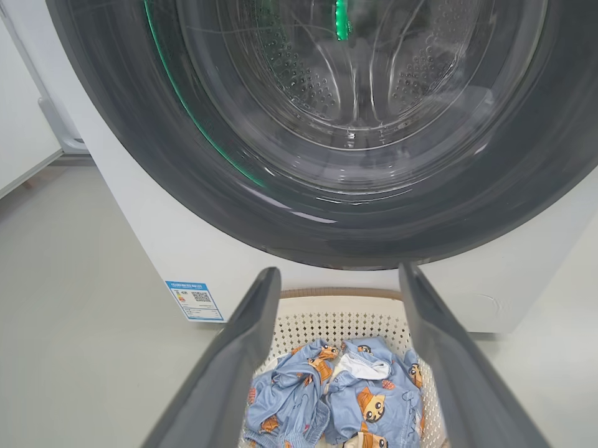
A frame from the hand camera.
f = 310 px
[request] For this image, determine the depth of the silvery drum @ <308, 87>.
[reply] 13.1in, roughly.
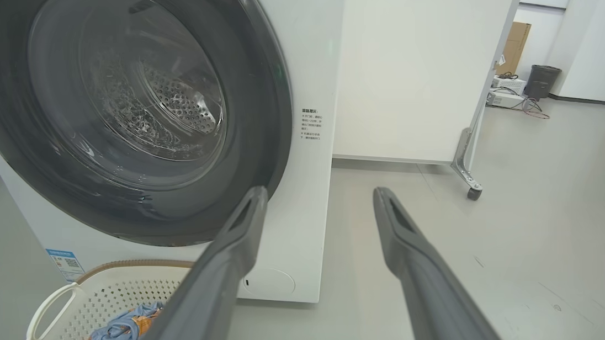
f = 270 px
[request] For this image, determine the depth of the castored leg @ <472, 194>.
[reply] 38.7in, roughly.
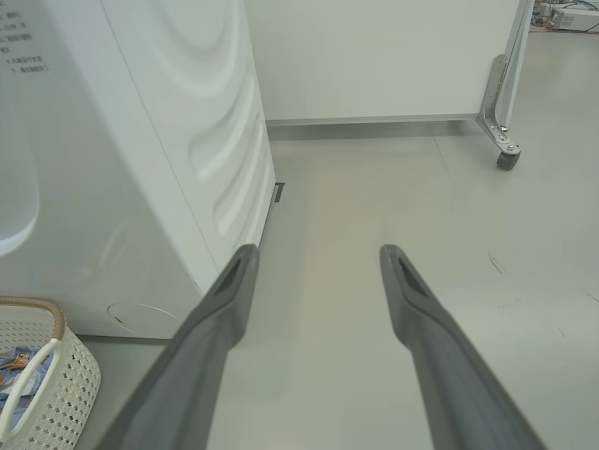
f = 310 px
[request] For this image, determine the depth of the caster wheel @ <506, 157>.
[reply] 29.3in, roughly.
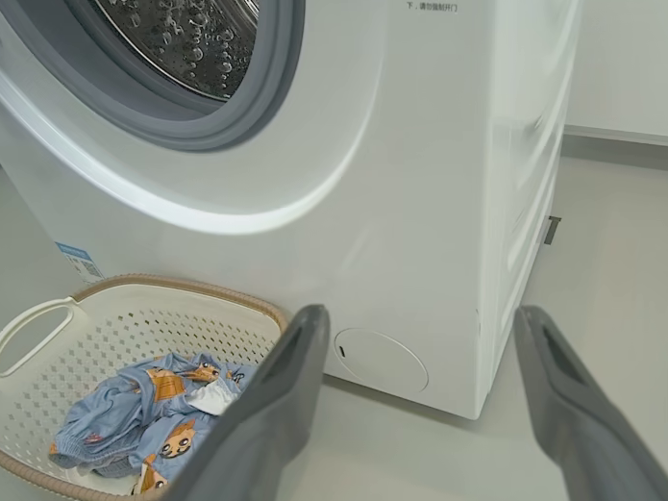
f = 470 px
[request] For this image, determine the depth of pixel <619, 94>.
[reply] 31.3in, roughly.
